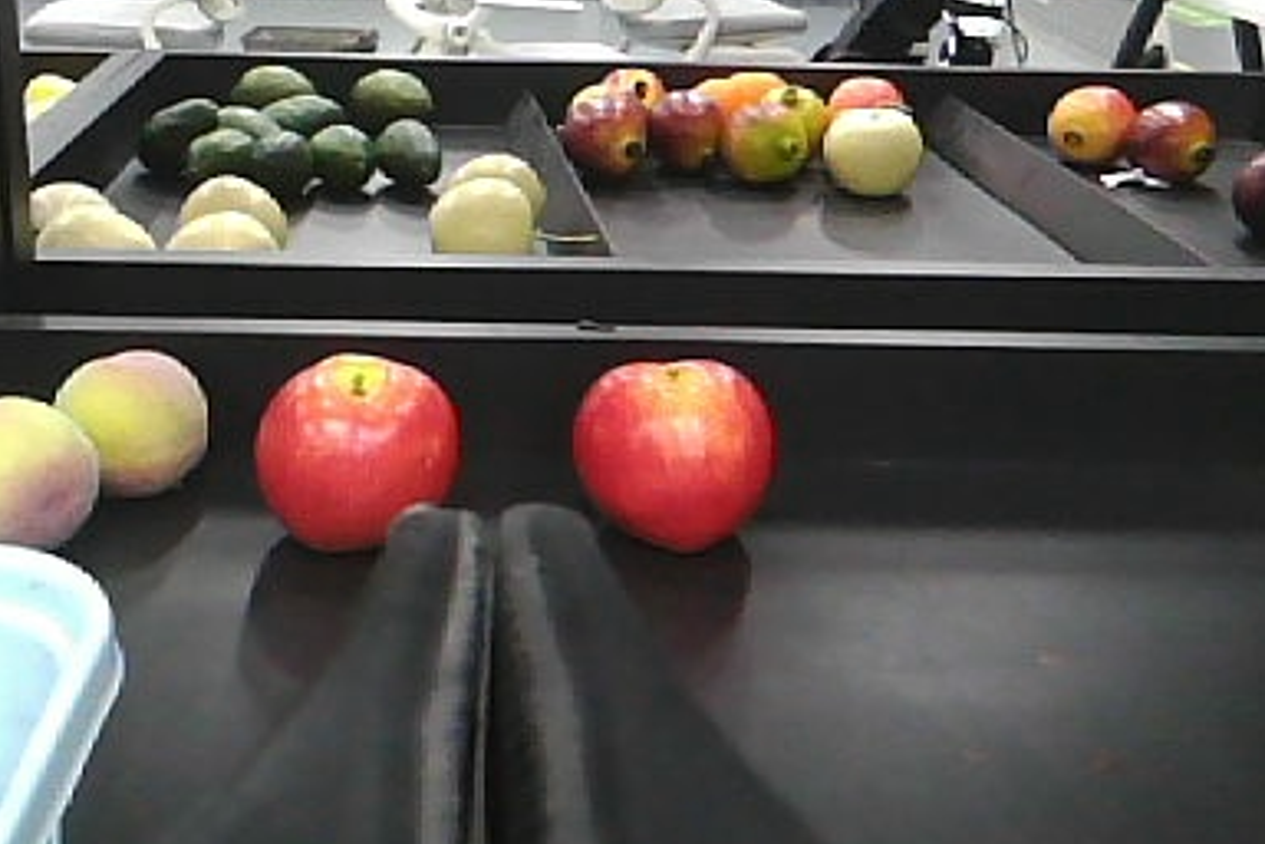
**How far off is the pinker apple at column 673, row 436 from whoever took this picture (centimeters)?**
76cm.

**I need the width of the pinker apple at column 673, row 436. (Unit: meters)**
0.10m.

